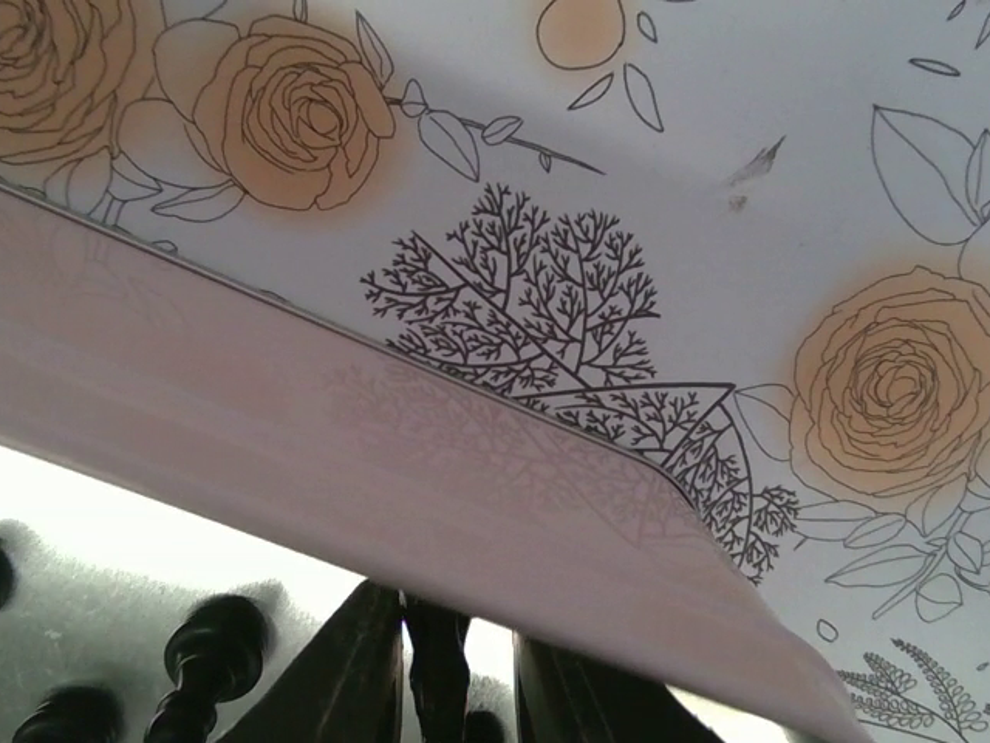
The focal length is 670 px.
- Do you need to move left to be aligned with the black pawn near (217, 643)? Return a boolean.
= true
